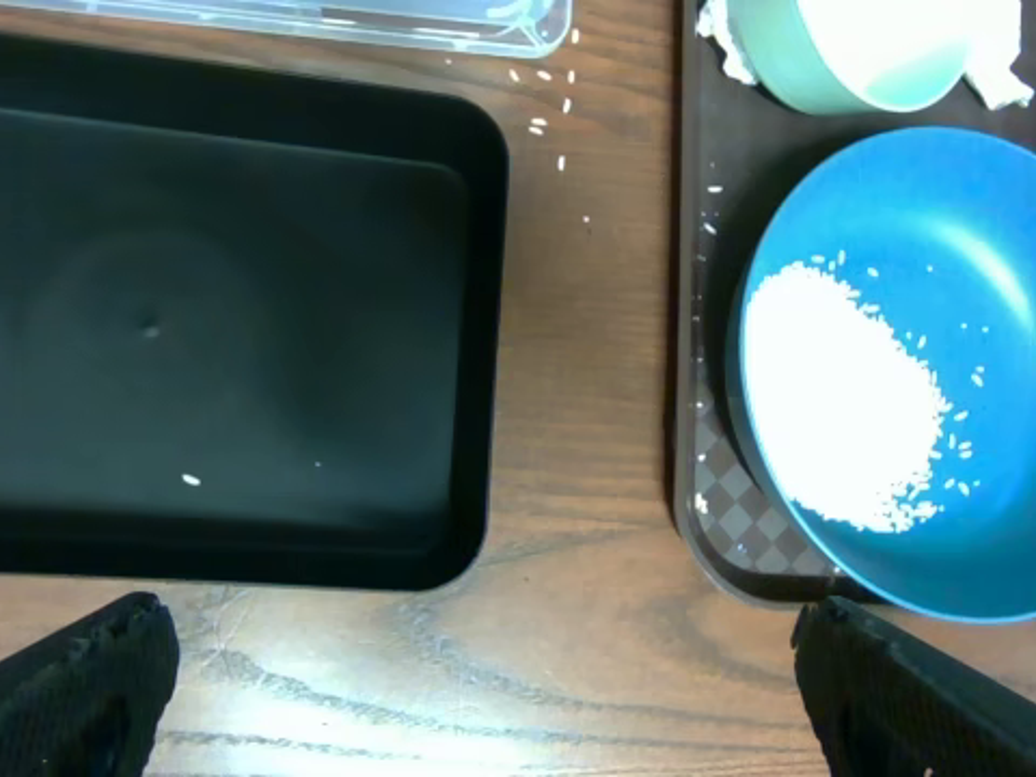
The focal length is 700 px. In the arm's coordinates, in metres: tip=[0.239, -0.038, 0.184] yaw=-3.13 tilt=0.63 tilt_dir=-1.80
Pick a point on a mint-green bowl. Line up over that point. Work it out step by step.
Mint-green bowl: pixel (875, 67)
Spot straight below the gripper: (400, 546)
Gap right in the picture: about 0.217 m
Gap up in the picture: about 0.225 m
Picture right, in the arm's axes = (cos(yaw), sin(yaw)) = (cos(-3.13), sin(-3.13)) = (-1.000, -0.012)
Picture up, in the arm's axes = (-sin(yaw), cos(yaw)) = (0.012, -1.000)
Move = gap right * picture right + gap up * picture up = 0.217 * (-1.000, -0.012) + 0.225 * (0.012, -1.000) = (-0.214, -0.228) m
Target = tip + move = (0.239, -0.038) + (-0.214, -0.228) = (0.025, -0.266) m
Distance to move = sqrt((-0.214)^2 + (-0.228)^2) = 0.313 m
Lined up to begin with (within 0.02 m)? 0.313 >= 0.02, so no
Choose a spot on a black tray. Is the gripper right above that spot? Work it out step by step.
Black tray: pixel (145, 255)
Spot straight below the gripper: (400, 546)
Gap right in the picture: about -0.105 m
Gap up in the picture: about 0.112 m
Picture right, in the arm's axes = (cos(yaw), sin(yaw)) = (cos(-3.13), sin(-3.13)) = (-1.000, -0.012)
Picture up, in the arm's axes = (-sin(yaw), cos(yaw)) = (0.012, -1.000)
Move = gap right * picture right + gap up * picture up = -0.105 * (-1.000, -0.012) + 0.112 * (0.012, -1.000) = (0.106, -0.111) m
Target = tip + move = (0.239, -0.038) + (0.106, -0.111) = (0.345, -0.149) m
Distance to move = sqrt(0.106^2 + (-0.111)^2) = 0.153 m
Lined up (within 0.02 m)? 0.153 >= 0.02, so no
